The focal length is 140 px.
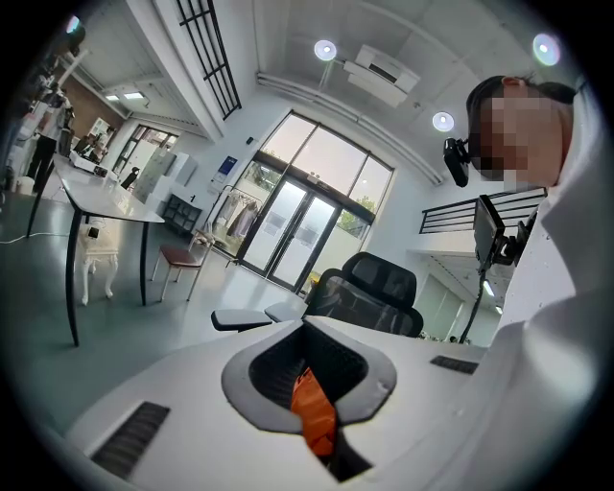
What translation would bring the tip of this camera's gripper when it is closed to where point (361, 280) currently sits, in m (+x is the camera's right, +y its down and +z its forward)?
(0.262, 0.127, 0.562)

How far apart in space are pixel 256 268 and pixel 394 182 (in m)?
4.35

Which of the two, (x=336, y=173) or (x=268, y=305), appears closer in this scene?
(x=268, y=305)

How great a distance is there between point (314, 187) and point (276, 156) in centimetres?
131.9

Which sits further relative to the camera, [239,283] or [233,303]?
[239,283]

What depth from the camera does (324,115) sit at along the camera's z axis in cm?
324.3

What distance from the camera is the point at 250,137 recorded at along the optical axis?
3.04 metres

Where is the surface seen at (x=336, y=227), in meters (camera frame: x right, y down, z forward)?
(0.767, -0.408, 3.609)

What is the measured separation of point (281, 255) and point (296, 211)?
3.722 feet

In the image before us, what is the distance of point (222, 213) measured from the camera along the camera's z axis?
291.4 centimetres

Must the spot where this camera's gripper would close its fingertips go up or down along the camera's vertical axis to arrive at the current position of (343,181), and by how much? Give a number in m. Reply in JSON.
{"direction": "up", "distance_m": 1.715}

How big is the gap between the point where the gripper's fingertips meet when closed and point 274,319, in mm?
1152

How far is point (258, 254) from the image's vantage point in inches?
132.13

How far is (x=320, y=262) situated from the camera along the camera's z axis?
11.633 feet

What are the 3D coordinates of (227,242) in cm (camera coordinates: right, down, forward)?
(-189.0, -4.0, 325.7)

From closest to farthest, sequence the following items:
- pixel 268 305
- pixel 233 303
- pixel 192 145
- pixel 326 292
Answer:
1. pixel 326 292
2. pixel 233 303
3. pixel 268 305
4. pixel 192 145

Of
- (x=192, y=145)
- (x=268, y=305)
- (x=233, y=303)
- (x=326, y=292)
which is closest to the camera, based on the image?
(x=326, y=292)

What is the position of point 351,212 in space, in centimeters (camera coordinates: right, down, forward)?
(118.0, -81.5, 360.9)

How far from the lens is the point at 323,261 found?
11.667 feet

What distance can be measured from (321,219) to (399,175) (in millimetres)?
2702

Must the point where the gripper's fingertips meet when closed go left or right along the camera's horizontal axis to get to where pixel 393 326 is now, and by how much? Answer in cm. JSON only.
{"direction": "right", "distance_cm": 37.3}

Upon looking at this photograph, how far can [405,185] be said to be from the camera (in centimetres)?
354.9

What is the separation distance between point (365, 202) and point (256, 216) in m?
2.81

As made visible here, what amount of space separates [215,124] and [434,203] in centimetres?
621.7

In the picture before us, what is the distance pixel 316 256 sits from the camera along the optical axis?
3.52m

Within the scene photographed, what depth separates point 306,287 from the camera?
3.48 m
